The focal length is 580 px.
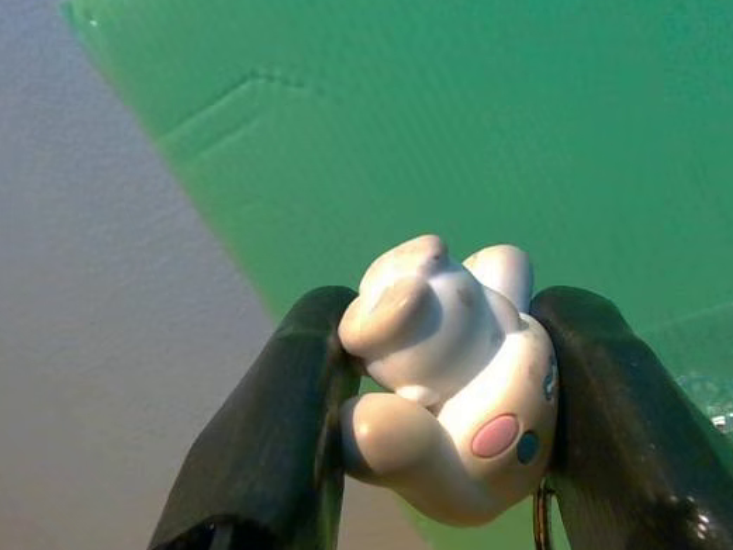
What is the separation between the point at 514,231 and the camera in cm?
12.5

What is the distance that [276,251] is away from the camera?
5.99 inches

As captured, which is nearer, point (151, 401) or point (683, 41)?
point (683, 41)

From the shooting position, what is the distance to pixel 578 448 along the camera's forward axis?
73 mm

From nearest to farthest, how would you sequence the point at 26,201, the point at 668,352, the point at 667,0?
the point at 667,0, the point at 668,352, the point at 26,201

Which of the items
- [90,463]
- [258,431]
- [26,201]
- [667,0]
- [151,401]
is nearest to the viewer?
[258,431]

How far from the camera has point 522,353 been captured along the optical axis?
0.08 meters

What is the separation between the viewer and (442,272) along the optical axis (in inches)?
3.05

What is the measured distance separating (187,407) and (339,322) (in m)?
0.15

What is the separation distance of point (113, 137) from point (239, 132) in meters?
0.04

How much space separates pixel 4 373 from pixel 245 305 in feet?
0.45

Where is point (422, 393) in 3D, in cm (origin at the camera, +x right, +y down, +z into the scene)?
(0.7, 1.6, 7.6)

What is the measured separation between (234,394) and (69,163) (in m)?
0.13

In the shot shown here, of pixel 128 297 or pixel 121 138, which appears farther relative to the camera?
pixel 128 297

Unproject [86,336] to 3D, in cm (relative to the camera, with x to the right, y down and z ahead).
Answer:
(-10.0, 2.2, 21.2)

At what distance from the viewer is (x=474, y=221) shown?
0.13 meters

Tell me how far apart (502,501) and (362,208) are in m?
0.08

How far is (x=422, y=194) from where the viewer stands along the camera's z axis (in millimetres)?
128

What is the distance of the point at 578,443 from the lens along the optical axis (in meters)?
0.07

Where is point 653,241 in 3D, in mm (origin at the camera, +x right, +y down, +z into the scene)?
(59, -7, 115)

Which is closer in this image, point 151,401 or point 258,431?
point 258,431

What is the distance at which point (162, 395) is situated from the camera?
21.4cm

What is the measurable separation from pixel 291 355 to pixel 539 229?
0.07 m
